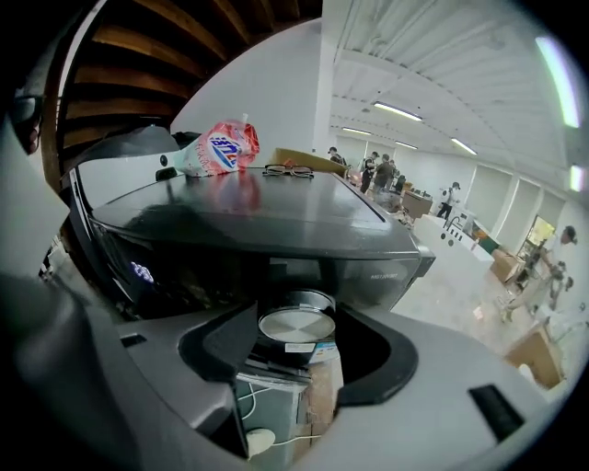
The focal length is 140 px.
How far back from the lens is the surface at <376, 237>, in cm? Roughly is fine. The surface at <376, 237> sits about 11 cm away.
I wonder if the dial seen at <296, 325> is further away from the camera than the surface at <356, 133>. no
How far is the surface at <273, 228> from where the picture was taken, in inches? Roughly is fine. About 5 in.
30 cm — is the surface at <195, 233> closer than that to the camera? yes
